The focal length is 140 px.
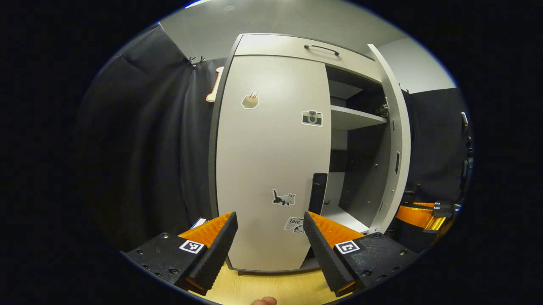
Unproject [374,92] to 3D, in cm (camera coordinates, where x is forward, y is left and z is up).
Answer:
(34.9, -38.5, 26.4)

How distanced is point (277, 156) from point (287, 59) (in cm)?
28.8

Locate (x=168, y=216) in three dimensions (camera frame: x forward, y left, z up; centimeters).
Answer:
(52.2, 59.0, -40.6)

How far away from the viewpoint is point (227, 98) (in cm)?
26.5

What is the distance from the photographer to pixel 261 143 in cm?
27.4

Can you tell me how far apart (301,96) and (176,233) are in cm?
100.4

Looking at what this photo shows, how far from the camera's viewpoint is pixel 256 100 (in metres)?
0.271

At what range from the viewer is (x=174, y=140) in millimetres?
628

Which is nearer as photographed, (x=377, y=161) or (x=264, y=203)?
(x=264, y=203)

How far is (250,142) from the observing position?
27.2 cm

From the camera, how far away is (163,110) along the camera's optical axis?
1.644 ft

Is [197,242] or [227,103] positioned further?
[227,103]

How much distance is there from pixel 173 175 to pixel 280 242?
27.15 inches

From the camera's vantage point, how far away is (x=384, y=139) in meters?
0.334

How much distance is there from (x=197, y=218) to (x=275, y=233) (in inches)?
27.45

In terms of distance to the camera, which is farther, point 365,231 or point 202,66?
point 202,66

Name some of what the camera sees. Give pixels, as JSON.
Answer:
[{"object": "pale ceiling", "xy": [288, 19]}]

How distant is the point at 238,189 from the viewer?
273 millimetres
